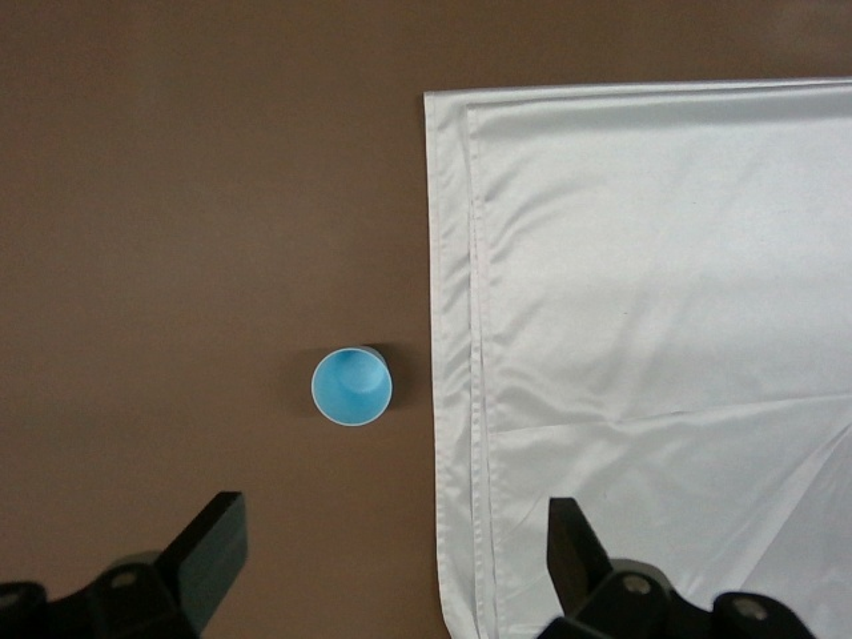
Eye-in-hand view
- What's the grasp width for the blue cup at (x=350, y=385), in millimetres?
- 84 mm
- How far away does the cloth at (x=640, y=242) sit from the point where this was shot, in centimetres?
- 56.2 cm
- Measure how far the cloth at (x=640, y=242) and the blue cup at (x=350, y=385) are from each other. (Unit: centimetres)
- 35.5 cm
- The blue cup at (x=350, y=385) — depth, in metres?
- 0.574 m
